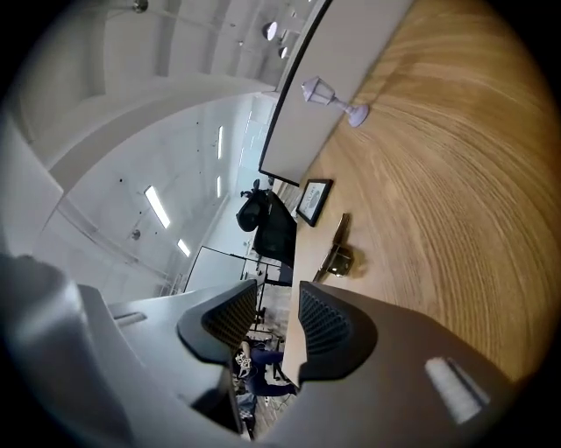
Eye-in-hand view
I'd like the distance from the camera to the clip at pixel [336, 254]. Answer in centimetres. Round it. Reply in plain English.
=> The camera sees the clip at pixel [336, 254] at a depth of 24 centimetres.
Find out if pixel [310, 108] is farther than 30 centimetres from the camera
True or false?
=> true
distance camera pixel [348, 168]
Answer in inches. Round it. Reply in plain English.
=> From the viewpoint of this photo, pixel [348, 168] is 12 inches away.
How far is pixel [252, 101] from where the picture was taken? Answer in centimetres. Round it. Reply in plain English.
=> Pixel [252, 101] lies at roughly 357 centimetres from the camera.
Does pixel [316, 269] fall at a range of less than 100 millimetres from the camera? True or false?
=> false
